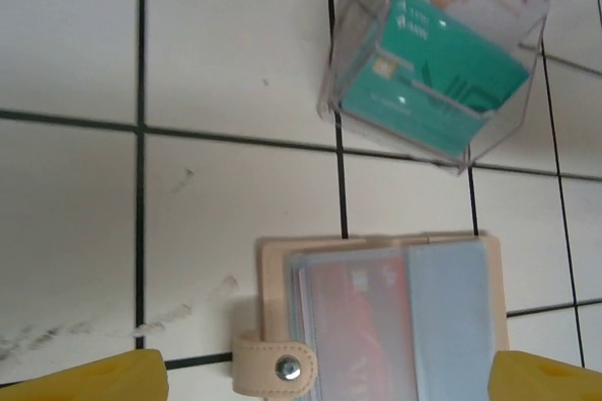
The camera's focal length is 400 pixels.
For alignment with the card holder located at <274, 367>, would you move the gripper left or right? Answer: left
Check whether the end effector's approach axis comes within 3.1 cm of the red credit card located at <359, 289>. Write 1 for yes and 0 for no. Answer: 0
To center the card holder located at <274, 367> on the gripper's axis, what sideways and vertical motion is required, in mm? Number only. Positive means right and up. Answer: [-21, -48]
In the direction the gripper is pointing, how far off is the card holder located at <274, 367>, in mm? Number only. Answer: 47
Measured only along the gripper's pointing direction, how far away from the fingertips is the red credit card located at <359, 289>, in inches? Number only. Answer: 3.9
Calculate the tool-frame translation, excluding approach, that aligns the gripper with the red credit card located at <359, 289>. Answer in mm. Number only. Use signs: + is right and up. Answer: [17, -48]
